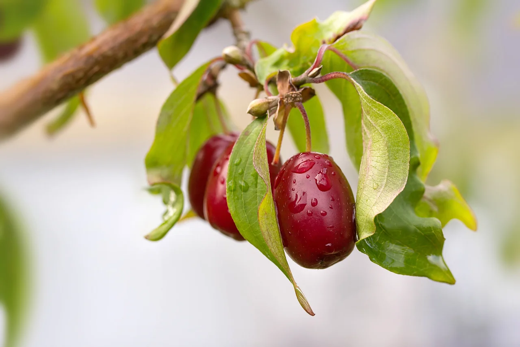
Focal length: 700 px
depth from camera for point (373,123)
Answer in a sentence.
From where the picture was taken, point (373,123) is about 11.1 centimeters away.
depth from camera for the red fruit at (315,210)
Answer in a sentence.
From where the picture was taken, the red fruit at (315,210) is about 11.1 centimeters away.
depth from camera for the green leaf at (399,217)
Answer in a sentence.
From where the picture was taken, the green leaf at (399,217) is about 11.6 centimeters away.
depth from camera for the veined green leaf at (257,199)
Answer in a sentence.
From where the picture was taken, the veined green leaf at (257,199) is about 11.5 centimeters away.
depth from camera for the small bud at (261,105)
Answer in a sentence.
From where the picture was taken, the small bud at (261,105) is about 11.9 centimeters away.
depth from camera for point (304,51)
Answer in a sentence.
From where the picture was taken, point (304,51) is about 13.2 centimeters away.
